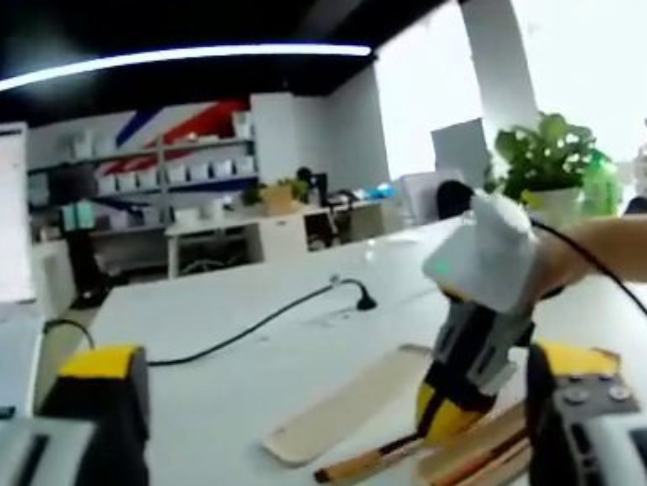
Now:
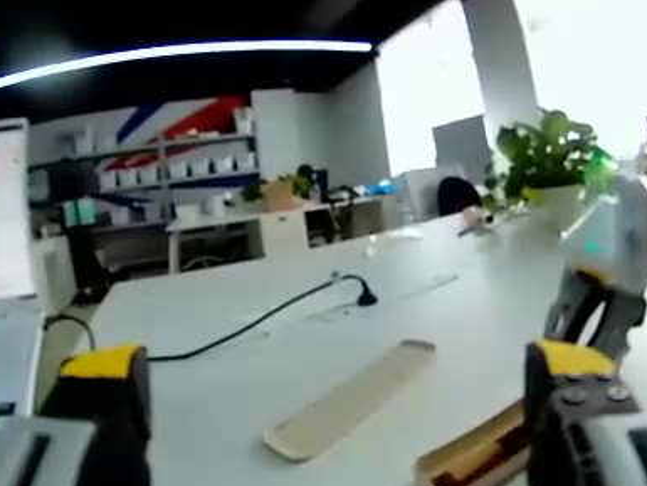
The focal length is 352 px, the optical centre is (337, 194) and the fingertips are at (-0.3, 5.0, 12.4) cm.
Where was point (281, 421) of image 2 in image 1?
[280, 425]
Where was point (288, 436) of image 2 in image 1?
[286, 440]
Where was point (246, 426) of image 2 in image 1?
[245, 429]
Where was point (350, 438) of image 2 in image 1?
[348, 442]
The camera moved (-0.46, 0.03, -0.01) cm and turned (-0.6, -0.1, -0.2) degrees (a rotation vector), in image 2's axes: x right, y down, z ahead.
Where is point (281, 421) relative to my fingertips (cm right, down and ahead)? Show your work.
Match in image 1: (280, 425)
Lens distortion: too large to triangulate
Depth ≈ 29.3 cm
Right of the camera ≈ -5.6 cm
Down from the camera ≈ 22.4 cm
From the fingertips = (right, down, depth) - fingertips = (-5.6, 22.4, 29.3) - (-0.3, 5.0, 12.4) = (-5.3, 17.4, 16.9) cm
Would the fingertips close on that exact spot? no
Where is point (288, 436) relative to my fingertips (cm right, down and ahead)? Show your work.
Match in image 1: (286, 440)
Lens distortion: too large to triangulate
Depth ≈ 26.8 cm
Right of the camera ≈ -4.6 cm
Down from the camera ≈ 22.4 cm
From the fingertips = (right, down, depth) - fingertips = (-4.6, 22.4, 26.8) - (-0.3, 5.0, 12.4) = (-4.3, 17.4, 14.4) cm
Would the fingertips close on that exact spot? no
